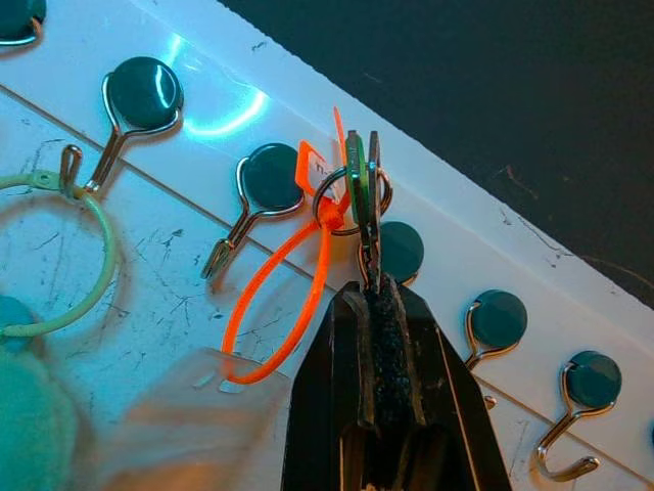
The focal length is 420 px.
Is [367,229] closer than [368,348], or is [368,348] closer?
[368,348]

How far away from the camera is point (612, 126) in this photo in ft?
0.542

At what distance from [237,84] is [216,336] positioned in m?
0.081

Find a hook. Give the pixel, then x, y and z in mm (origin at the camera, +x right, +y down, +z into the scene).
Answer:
(264, 195), at (-19, -14, 127)

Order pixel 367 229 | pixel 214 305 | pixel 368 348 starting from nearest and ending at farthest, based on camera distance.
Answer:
pixel 368 348 → pixel 367 229 → pixel 214 305

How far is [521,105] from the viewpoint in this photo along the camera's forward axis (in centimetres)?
16.0

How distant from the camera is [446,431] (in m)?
0.064

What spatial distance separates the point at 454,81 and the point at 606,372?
4.76 inches

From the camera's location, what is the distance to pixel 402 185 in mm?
142

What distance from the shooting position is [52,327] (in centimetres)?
12.0

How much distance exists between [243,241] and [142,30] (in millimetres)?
71

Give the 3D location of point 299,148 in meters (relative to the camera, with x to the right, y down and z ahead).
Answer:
(-0.009, -0.029, 0.130)

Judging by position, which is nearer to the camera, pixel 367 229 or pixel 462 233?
pixel 367 229

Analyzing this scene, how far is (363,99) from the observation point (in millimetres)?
143

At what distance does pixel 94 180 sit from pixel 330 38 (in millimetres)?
90

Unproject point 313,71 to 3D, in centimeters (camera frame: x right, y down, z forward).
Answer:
(-0.5, -5.7, 13.9)

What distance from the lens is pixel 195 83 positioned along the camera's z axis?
12.9 cm

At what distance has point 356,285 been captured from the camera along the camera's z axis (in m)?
0.101

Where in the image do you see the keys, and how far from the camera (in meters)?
(360,199), 0.102 meters
